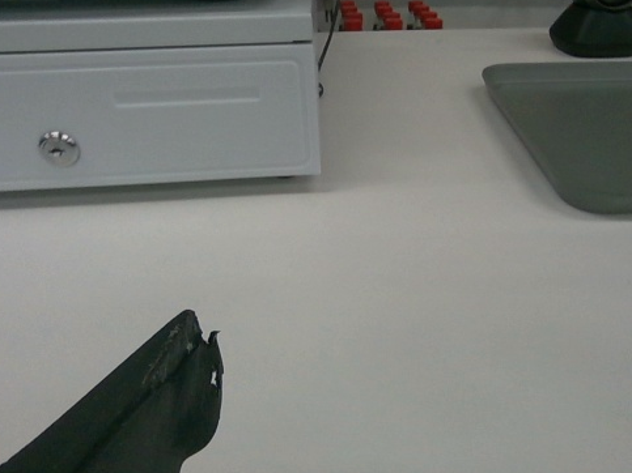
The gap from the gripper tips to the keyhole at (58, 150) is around 27 centimetres.
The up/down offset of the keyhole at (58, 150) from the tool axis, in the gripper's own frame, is 6 centimetres down.
